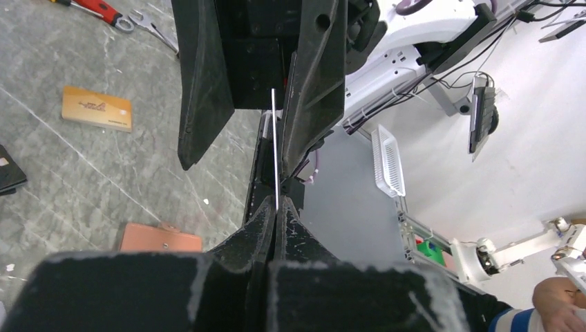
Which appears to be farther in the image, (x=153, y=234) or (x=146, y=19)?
(x=146, y=19)

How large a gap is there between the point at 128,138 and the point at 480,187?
5.806 feet

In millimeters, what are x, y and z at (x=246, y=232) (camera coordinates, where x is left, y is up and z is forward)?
(15, -21, 95)

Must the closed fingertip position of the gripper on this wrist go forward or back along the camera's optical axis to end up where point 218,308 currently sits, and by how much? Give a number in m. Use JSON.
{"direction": "back", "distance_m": 0.107}

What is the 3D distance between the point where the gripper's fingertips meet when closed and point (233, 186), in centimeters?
40.9

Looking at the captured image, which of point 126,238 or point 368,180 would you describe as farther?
point 368,180

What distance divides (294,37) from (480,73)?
833mm

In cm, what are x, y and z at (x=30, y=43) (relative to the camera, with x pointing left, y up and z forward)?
(37.4, 17.7, 42.3)

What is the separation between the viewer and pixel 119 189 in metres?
0.411

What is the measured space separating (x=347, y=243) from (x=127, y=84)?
543 millimetres

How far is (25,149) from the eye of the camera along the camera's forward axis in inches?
14.15

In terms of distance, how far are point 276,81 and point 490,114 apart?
2.479 ft

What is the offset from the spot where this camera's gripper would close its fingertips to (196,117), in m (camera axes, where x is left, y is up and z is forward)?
(0.046, 0.045, 0.013)

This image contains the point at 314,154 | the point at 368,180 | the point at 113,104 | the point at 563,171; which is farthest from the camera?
the point at 563,171

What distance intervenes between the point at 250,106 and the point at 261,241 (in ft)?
0.487

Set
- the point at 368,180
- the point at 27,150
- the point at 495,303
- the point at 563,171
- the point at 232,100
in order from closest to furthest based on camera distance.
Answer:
the point at 232,100
the point at 27,150
the point at 368,180
the point at 495,303
the point at 563,171

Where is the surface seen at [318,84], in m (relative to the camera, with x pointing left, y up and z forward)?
(-0.015, 0.047, 0.170)

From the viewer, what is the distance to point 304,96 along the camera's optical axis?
0.150m

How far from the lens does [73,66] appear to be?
45.0 cm

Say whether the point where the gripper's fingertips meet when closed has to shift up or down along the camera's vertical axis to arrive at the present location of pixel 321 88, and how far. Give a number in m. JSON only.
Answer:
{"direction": "up", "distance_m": 0.063}

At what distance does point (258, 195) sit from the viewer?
57.2cm

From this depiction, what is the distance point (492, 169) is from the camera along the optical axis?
1.499m

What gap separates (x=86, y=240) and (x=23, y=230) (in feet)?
0.196

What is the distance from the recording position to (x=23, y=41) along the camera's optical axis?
1.372 feet

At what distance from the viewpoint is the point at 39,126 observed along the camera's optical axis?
381 millimetres

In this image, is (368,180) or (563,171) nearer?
(368,180)

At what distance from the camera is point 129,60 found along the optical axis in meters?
0.524
